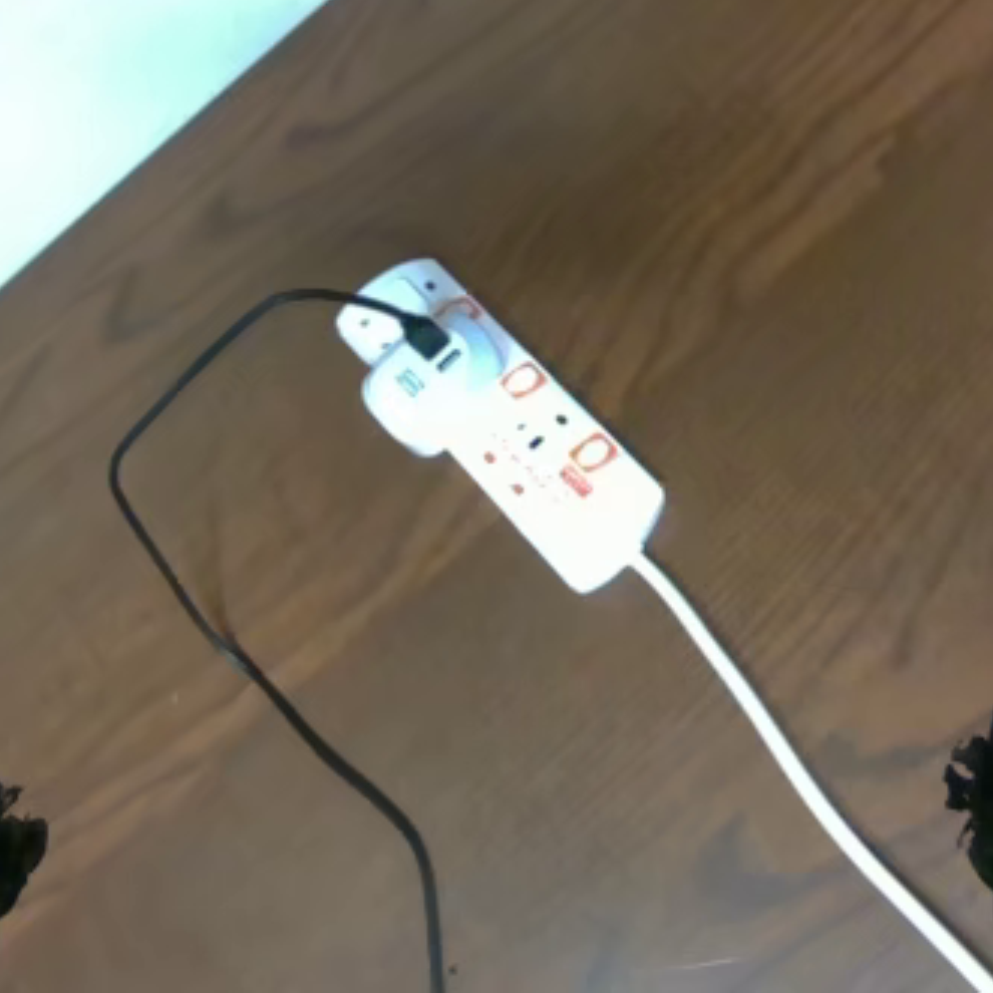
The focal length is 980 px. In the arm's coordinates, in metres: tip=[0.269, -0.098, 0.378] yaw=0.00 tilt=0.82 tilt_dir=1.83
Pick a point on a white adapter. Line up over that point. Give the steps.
White adapter: pixel (482, 407)
Where the gripper would land: (684, 810)
Offset right in the image ≈ -0.084 m
Offset up in the image ≈ 0.192 m
Image right, in the arm's axes = (cos(yaw), sin(yaw)) = (cos(0.00), sin(0.00)) = (1.000, 0.000)
Image up, in the arm's axes = (-sin(yaw), cos(yaw)) = (0.000, 1.000)
Move = offset right · image right + offset up · image up = -0.084 · (1.000, 0.000) + 0.192 · (0.000, 1.000) = (-0.084, 0.192) m
Target = tip + move = (0.269, -0.098) + (-0.084, 0.192) = (0.185, 0.094) m
Distance to move = √((-0.084)² + 0.192²) = 0.210 m
Lined up before moving (within 0.02 m)? 0.210 ≥ 0.02, so no
